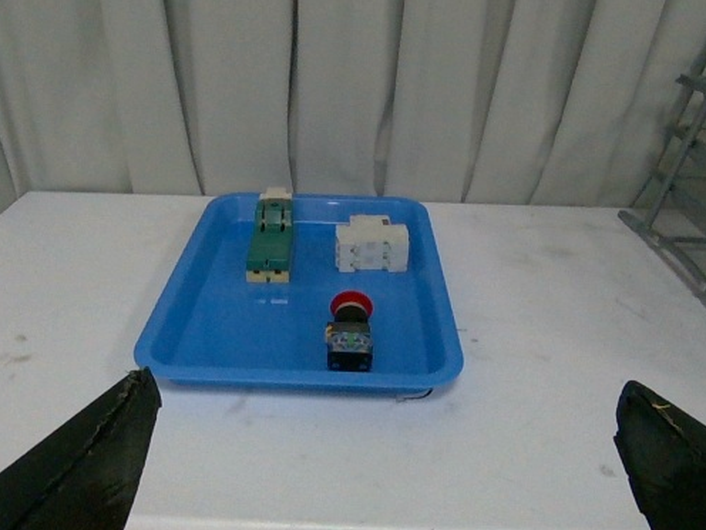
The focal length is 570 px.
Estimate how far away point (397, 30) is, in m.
0.628
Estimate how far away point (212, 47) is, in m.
0.632
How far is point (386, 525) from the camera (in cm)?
36.1
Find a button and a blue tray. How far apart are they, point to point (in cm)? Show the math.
Button: pixel (352, 328), depth: about 47.6 cm
Blue tray: pixel (215, 335), depth: about 51.7 cm
Offset across the image: about 12.3 cm
Depth offset = 51.7 - 47.6 = 4.1 cm
Total distance = sqrt(offset across the image^2 + depth offset^2) = sqrt(12.3^2 + 4.1^2) = 13.0 cm
